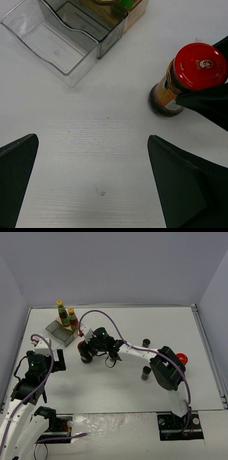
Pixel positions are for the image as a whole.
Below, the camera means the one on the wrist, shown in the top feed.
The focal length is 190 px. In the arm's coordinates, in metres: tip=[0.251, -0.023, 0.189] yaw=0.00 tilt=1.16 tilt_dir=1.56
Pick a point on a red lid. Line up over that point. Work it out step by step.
Red lid: at (200, 65)
Going straight down, the gripper lands at: (93, 155)
Offset right in the picture ≈ 0.124 m
Offset up in the picture ≈ 0.092 m
Picture right, in the arm's axes = (cos(yaw), sin(yaw)) = (cos(0.00), sin(0.00)) = (1.000, 0.000)
Picture up, in the arm's axes = (-sin(yaw), cos(yaw)) = (0.000, 1.000)
Move = offset right × picture right + offset up × picture up = 0.124 × (1.000, 0.000) + 0.092 × (0.000, 1.000) = (0.124, 0.092) m
New position = tip + move = (0.251, -0.023) + (0.124, 0.092) = (0.375, 0.069) m
Length of the move = √(0.124² + 0.092²) = 0.154 m
Lined up already (within 0.02 m)? 0.154 ≥ 0.02, so no
